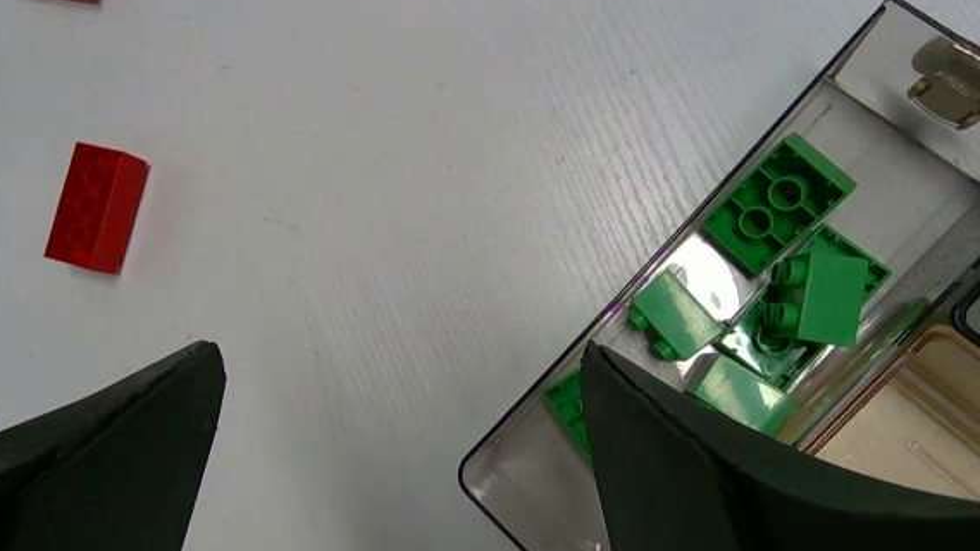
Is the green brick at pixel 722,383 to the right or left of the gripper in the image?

Right

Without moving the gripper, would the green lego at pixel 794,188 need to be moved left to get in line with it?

Yes

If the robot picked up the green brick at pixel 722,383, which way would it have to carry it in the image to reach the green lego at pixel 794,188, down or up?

Up

